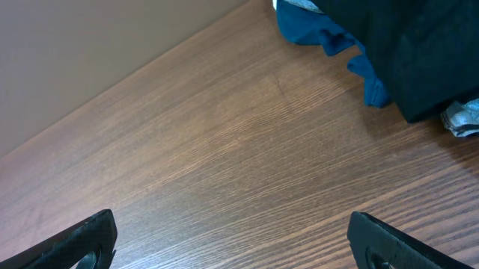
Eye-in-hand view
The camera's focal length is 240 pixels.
Based on this camera view, which vertical direction (up or down) moves the gripper away from the black garment near (x=416, y=33)?
down

Which direction on screen, down or up, brings the fabric near (x=459, y=116) to the black garment near (x=416, y=33)?
up

Does a leftward translation of the gripper move it toward the fabric near (x=459, y=116)? Answer yes or no.
No.

are the fingers sitting to the right of the black garment near (x=416, y=33)? Answer yes or no.
No.

